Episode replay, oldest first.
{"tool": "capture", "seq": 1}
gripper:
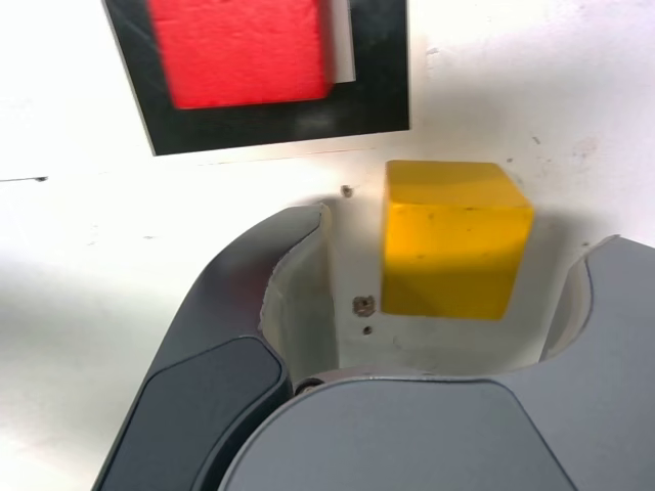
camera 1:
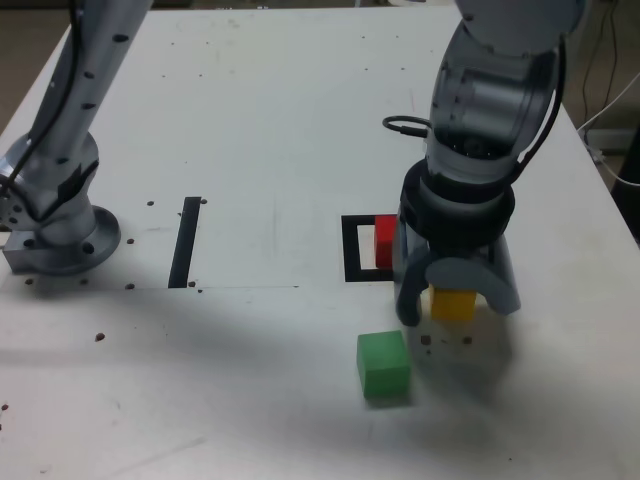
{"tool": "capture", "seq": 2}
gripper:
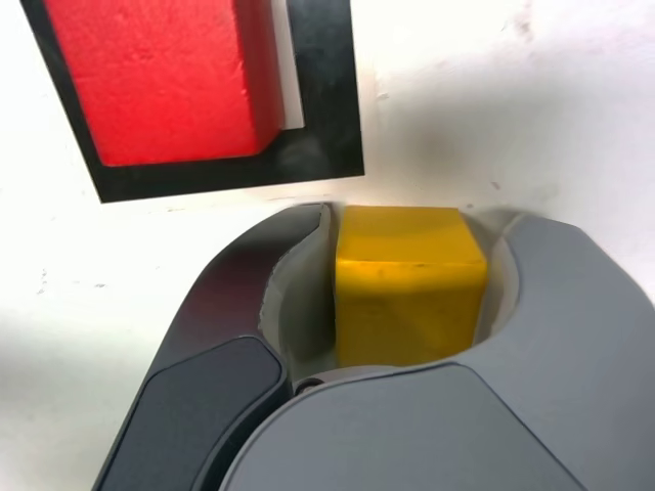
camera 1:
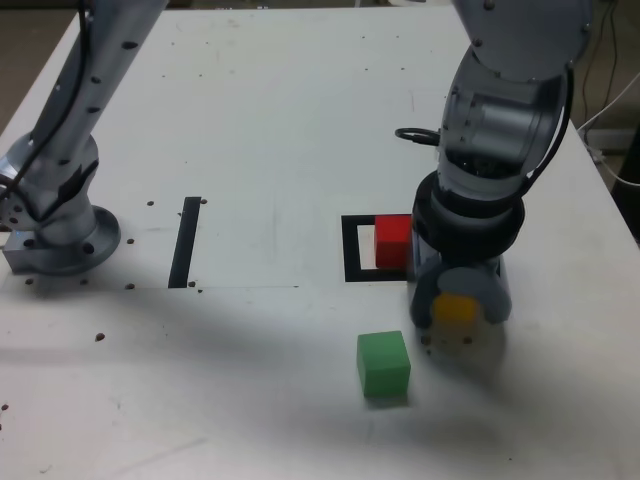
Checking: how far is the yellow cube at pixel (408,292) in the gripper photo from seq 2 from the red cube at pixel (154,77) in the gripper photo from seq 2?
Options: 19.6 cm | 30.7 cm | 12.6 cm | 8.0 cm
8.0 cm

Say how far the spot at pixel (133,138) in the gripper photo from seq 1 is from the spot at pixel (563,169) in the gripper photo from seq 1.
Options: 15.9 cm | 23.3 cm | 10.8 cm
15.9 cm

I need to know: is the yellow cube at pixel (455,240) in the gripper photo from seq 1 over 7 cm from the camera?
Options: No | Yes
Yes

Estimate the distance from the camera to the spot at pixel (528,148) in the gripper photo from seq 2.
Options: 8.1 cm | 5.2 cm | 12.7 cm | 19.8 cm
12.7 cm

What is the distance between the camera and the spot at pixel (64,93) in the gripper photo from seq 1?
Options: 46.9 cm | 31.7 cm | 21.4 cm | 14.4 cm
14.4 cm

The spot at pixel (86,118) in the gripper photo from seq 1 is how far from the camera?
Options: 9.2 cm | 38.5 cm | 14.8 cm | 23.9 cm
14.8 cm

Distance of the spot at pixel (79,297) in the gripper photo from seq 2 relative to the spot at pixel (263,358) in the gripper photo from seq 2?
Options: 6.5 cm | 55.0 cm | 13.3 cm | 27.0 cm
13.3 cm

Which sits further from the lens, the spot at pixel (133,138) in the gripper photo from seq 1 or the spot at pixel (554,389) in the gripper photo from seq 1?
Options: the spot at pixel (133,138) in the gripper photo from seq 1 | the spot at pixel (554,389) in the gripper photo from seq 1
the spot at pixel (133,138) in the gripper photo from seq 1

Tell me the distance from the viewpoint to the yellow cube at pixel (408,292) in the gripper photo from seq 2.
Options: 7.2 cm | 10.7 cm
10.7 cm

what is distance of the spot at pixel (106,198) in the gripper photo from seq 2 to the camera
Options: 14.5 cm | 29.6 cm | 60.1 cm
14.5 cm

